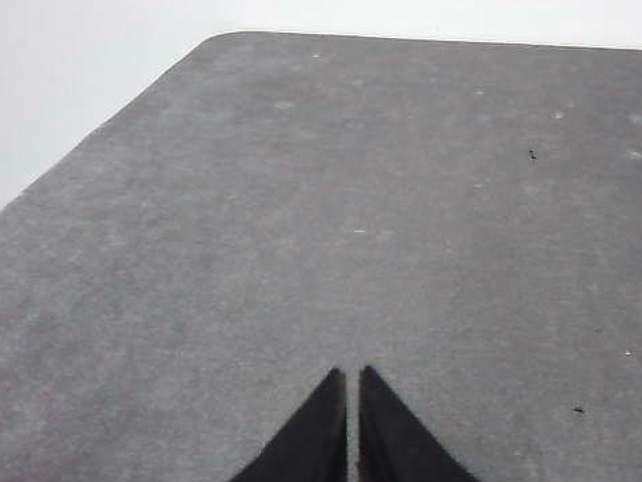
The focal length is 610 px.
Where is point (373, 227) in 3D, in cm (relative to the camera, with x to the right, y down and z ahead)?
(3.3, -0.8, 37.9)

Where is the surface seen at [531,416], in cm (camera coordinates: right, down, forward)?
(8.9, 7.4, 25.6)

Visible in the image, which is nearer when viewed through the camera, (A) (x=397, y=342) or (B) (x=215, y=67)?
(A) (x=397, y=342)

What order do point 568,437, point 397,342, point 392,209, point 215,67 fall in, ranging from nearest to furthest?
point 568,437, point 397,342, point 392,209, point 215,67

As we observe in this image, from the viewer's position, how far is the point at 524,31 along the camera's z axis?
66.3 centimetres

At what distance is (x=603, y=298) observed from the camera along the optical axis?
1.041 ft

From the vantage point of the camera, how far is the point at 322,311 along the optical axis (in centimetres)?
31.5

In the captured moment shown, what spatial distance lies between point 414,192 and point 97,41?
51.2 cm

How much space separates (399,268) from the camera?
34.4 cm

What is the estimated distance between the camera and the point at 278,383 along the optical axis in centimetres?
27.7

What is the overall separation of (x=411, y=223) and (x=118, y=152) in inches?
9.21

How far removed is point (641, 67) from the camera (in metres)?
0.604

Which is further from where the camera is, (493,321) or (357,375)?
(493,321)

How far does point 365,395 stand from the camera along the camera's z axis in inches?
4.21

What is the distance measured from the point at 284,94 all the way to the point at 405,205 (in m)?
0.219

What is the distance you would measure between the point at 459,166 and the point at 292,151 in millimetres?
125

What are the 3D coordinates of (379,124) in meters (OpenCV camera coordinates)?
(0.048, -0.096, 0.505)

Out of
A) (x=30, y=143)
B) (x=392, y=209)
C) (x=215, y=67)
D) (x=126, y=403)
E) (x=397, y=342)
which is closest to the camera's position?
(x=126, y=403)

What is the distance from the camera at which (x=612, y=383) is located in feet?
0.884

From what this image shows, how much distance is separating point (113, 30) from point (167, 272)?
0.499 metres

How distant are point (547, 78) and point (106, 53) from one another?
508 millimetres

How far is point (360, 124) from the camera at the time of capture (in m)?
0.506

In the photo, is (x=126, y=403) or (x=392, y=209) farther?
(x=392, y=209)
